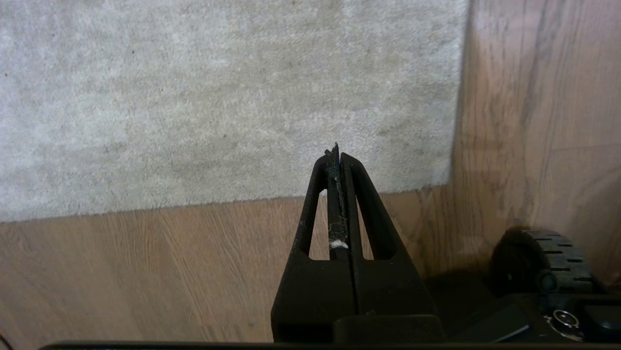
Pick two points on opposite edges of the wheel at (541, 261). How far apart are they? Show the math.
Physical span ~ 13.6 cm
Endpoints: (491, 262), (583, 261)
Apparent span = sqrt((583 - 491)**2 + (262 - 261)**2) = 92 px
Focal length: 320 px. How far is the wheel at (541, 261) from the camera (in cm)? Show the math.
Distance = focal length * physical span / apparent span = 320 * 13.6 / 92 = 47.3 cm
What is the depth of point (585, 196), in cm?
50.4
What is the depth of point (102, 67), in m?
0.43
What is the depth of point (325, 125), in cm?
45.6
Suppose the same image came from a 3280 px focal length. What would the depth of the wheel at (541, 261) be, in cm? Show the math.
Distance = focal length * physical span / apparent span = 3280 * 13.6 / 92 = 484.9 cm
